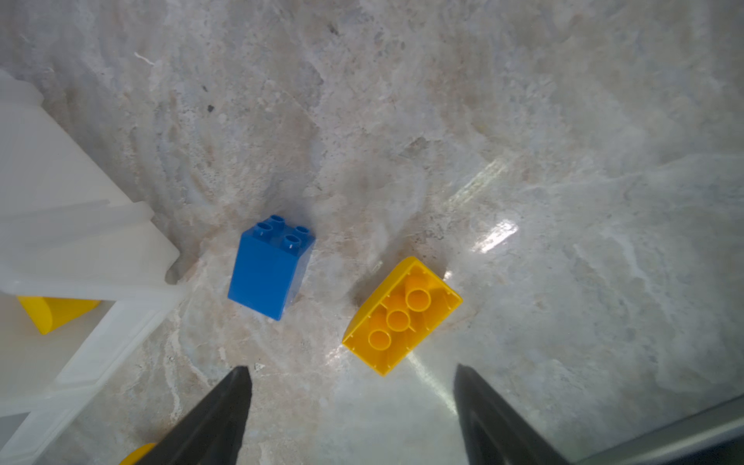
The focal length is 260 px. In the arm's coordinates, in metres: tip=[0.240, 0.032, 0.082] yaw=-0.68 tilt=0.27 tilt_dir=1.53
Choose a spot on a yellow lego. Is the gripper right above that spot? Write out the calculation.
Yellow lego: at (412, 302)
Where the gripper would land: (375, 305)
Offset right in the image ~ 0.020 m
Offset up in the image ~ 0.004 m
Image right, in the arm's axes = (cos(yaw), sin(yaw)) = (cos(-0.68), sin(-0.68)) = (0.778, -0.629)
Image up, in the arm's axes = (-sin(yaw), cos(yaw)) = (0.629, 0.778)
Move = offset right * image right + offset up * image up = 0.020 * (0.778, -0.629) + 0.004 * (0.629, 0.778) = (0.018, -0.009) m
Target = tip + move = (0.240, 0.032) + (0.018, -0.009) = (0.258, 0.023) m
Distance to move = sqrt(0.018**2 + (-0.009)**2) = 0.02012 m
Lined up (within 0.02 m)? 0.02012 >= 0.02, so no
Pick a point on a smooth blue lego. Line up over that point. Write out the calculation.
Smooth blue lego: at (275, 247)
Where the gripper would land: (375, 305)
Offset right in the image ~ -0.049 m
Offset up in the image ~ 0.034 m
Image right, in the arm's axes = (cos(yaw), sin(yaw)) = (cos(-0.68), sin(-0.68)) = (0.778, -0.629)
Image up, in the arm's axes = (-sin(yaw), cos(yaw)) = (0.629, 0.778)
Move = offset right * image right + offset up * image up = -0.049 * (0.778, -0.629) + 0.034 * (0.629, 0.778) = (-0.017, 0.057) m
Target = tip + move = (0.240, 0.032) + (-0.017, 0.057) = (0.223, 0.089) m
Distance to move = sqrt((-0.017)**2 + 0.057**2) = 0.059 m
Lined up to begin with (within 0.02 m)? 0.059 >= 0.02, so no
